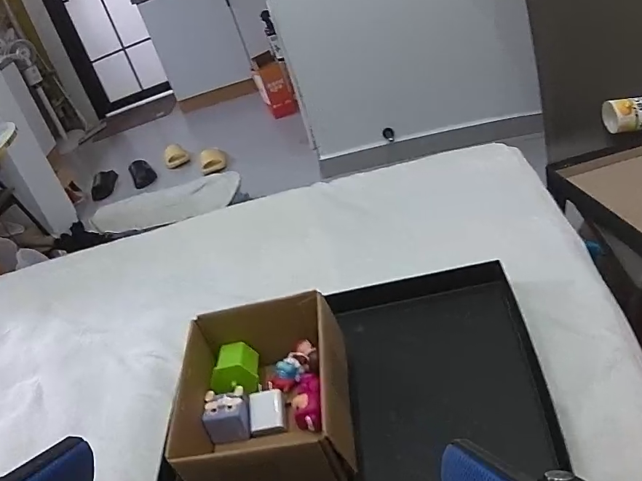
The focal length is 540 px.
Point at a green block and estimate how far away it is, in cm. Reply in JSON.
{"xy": [238, 364], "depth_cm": 56.8}
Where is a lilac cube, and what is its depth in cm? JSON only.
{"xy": [224, 418], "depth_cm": 53.2}
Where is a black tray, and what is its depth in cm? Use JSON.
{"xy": [454, 371], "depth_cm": 54.0}
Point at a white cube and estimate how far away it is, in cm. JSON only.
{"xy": [268, 411], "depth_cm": 54.5}
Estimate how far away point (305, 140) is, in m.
2.135
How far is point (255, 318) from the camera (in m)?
0.580
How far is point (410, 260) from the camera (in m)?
0.699
